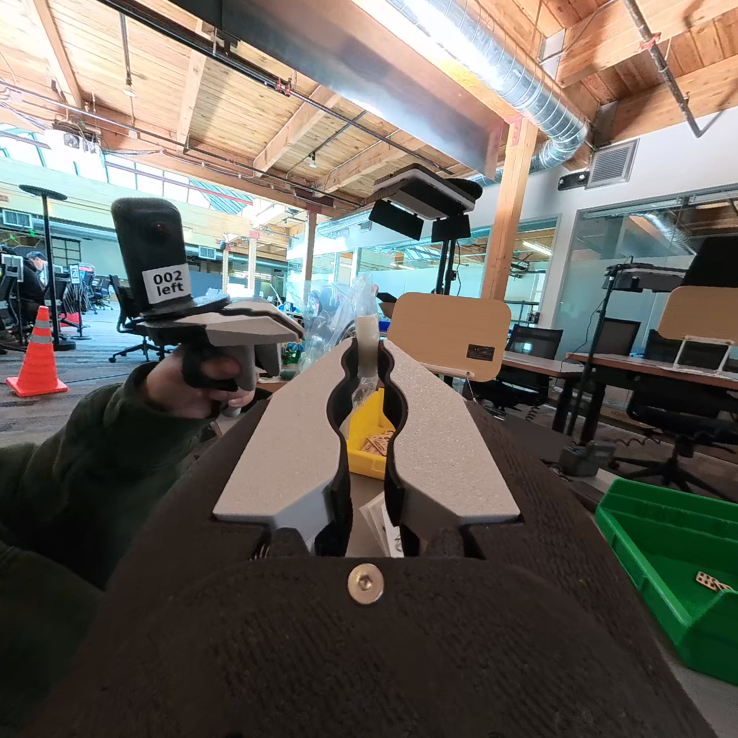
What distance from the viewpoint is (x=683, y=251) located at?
326.5 centimetres

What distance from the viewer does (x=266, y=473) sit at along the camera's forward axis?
73 millimetres

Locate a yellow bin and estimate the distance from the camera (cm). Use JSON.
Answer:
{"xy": [361, 423], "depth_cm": 67.2}

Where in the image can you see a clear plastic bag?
(339, 307)

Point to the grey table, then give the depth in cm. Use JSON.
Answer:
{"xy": [695, 678], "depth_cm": 29.7}

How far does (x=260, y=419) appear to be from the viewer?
0.292ft

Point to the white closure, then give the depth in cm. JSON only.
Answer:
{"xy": [366, 339], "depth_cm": 13.2}

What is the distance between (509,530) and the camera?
0.062 m

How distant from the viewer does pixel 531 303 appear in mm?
4455

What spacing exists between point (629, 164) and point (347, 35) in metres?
3.125

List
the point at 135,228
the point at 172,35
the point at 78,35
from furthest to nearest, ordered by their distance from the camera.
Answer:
1. the point at 78,35
2. the point at 172,35
3. the point at 135,228

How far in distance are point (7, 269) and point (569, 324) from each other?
6.305 metres

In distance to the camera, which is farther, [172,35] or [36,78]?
[36,78]

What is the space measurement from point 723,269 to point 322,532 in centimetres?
180.1

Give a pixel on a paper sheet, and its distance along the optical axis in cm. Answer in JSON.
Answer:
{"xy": [379, 523], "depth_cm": 37.6}

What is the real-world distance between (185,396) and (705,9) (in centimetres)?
362.4

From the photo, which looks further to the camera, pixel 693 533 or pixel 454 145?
pixel 454 145

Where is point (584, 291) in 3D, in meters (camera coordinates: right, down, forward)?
(2.578, -0.927, 3.704)

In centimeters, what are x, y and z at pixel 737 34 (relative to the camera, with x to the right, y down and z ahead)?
(289.2, -262.9, 243.0)

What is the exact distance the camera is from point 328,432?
84 millimetres

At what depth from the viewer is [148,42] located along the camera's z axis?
3223 mm

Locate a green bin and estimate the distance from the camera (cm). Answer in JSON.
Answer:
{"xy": [659, 535], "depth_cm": 45.8}

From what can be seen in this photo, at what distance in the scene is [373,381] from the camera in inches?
5.64
